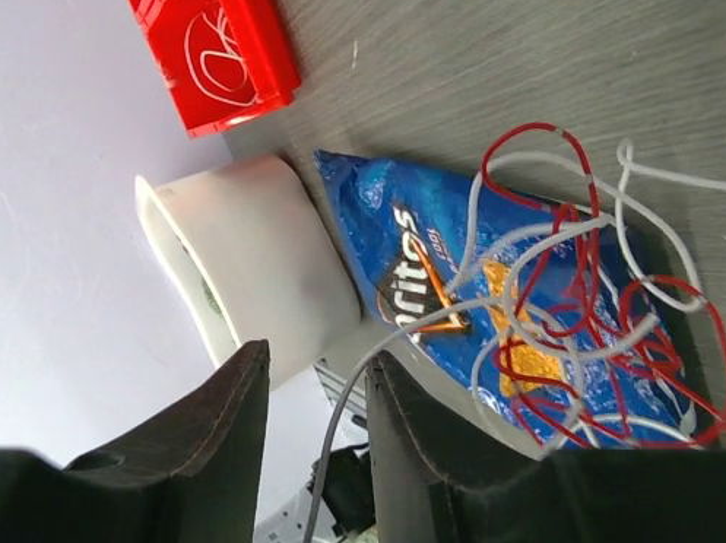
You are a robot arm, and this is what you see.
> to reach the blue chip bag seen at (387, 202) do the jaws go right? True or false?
true
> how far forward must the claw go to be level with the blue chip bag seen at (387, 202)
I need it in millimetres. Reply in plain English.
Still 225 mm.
